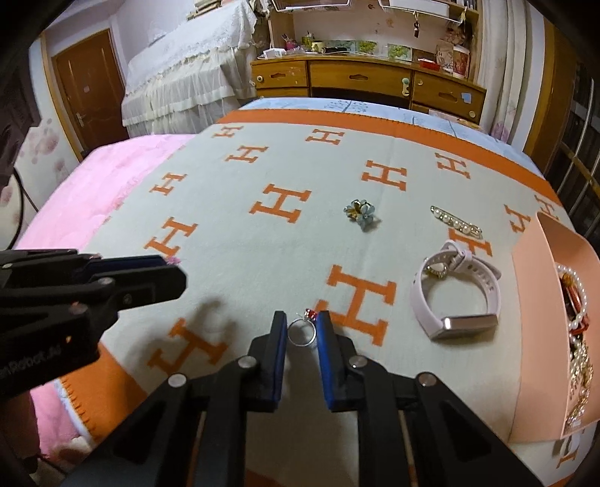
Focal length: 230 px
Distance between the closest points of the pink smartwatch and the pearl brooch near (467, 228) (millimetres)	43
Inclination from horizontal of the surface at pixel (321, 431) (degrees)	0
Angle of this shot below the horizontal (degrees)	50
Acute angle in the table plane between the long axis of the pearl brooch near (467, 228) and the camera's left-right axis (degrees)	36
